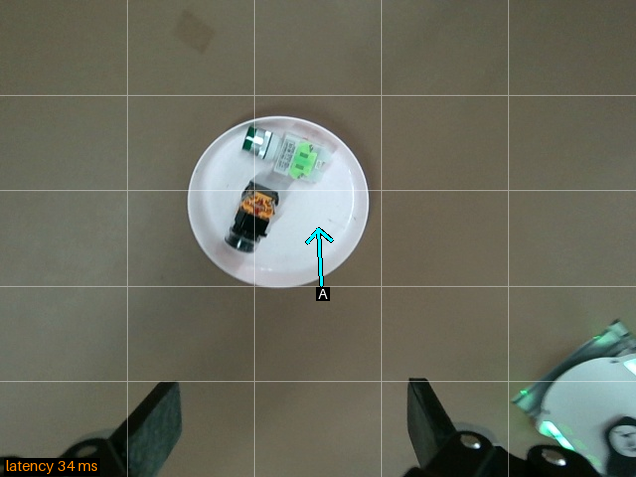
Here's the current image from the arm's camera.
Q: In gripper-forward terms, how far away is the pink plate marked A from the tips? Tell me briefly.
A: Approx. 10.6 inches.
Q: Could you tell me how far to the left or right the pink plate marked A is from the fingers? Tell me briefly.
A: Approximately 0.3 inches to the right.
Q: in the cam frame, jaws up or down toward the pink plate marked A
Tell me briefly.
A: Move up in the image.
